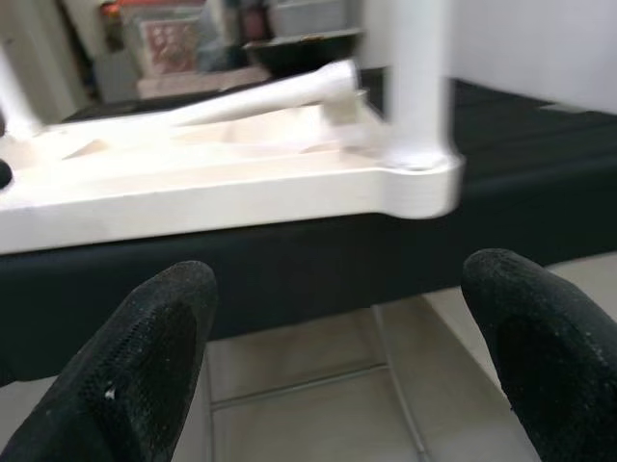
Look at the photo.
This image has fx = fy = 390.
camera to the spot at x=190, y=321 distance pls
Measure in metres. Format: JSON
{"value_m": 0.080}
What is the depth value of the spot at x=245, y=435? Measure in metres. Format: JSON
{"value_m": 0.864}
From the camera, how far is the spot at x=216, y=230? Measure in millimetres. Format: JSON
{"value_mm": 301}
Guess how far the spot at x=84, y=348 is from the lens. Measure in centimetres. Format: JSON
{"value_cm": 6.6}
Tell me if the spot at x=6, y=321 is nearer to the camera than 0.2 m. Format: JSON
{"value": false}
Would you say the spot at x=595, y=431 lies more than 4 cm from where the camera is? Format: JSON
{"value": true}
